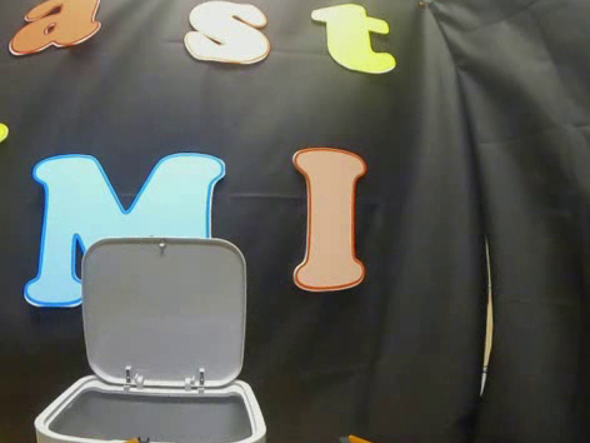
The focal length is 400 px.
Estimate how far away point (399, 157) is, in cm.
75.4
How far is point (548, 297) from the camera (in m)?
0.570
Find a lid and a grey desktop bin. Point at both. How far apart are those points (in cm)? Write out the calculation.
Lid: pixel (165, 284), depth ≈ 43.6 cm
Grey desktop bin: pixel (165, 393), depth ≈ 44.1 cm
Gap in the image plane ≈ 14.5 cm
Depth gap = 44.1 - 43.6 = 0.5 cm
Straight-line distance = √(gap in the image plane² + depth gap²) = √(14.5² + 0.5²) = 14.5 cm
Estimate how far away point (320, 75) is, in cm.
72.9
